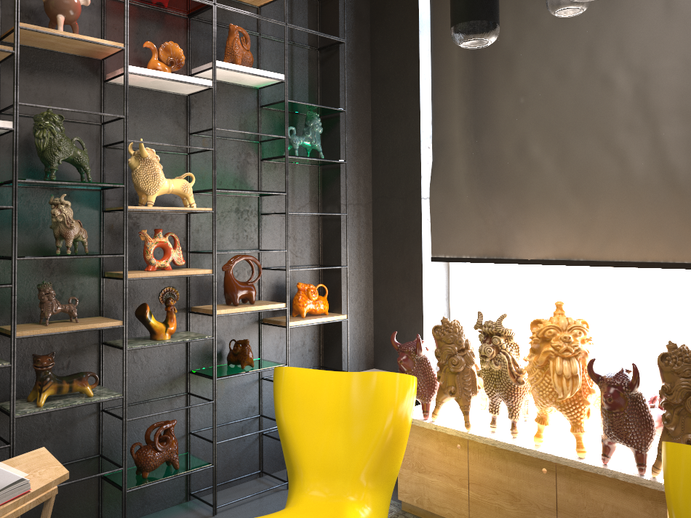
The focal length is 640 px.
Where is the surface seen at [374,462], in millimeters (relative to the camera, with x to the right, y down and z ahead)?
(118, 835, 2724)

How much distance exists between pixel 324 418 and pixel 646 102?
2137 millimetres

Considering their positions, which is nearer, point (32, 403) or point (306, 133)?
point (32, 403)

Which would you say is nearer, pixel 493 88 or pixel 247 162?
pixel 493 88

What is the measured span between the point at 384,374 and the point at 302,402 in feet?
1.27

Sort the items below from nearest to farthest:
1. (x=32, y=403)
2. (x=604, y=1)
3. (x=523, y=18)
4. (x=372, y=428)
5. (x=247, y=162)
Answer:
(x=372, y=428)
(x=32, y=403)
(x=604, y=1)
(x=523, y=18)
(x=247, y=162)

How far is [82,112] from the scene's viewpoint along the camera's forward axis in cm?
293

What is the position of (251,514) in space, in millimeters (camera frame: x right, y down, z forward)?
(-500, 1350, 3529)

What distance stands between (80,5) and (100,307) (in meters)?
1.49

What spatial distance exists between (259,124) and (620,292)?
7.55 ft

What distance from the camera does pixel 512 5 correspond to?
355 cm

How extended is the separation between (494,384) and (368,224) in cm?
165

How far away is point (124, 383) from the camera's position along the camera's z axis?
3120 mm

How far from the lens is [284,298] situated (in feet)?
13.5

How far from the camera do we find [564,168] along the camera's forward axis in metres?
3.38

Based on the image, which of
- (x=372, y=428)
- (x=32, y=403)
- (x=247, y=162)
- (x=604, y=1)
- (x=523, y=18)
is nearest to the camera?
(x=372, y=428)

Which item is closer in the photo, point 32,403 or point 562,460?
point 562,460

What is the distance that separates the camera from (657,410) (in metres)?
2.76

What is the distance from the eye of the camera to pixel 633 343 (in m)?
3.46

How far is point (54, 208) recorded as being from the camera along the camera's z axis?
2901 mm

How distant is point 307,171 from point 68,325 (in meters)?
1.85

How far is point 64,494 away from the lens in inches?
127

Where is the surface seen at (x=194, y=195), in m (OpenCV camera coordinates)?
(-0.86, -0.36, 3.66)
